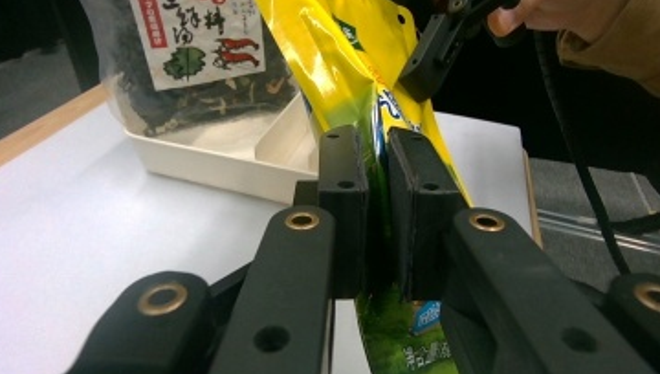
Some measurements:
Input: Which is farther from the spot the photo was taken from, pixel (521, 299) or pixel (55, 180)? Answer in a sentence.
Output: Seen from the camera, of pixel (521, 299) and pixel (55, 180) the further one is pixel (55, 180).
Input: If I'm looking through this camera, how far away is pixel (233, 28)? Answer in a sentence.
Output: The camera sees pixel (233, 28) at a depth of 34 cm.
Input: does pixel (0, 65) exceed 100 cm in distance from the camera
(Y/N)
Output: Y
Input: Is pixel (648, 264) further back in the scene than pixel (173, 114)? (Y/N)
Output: Y
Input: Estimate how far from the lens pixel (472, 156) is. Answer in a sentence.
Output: The depth of pixel (472, 156) is 43 cm.
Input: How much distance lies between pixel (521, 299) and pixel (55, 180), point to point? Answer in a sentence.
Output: The segment joining pixel (521, 299) and pixel (55, 180) has a length of 44 cm.
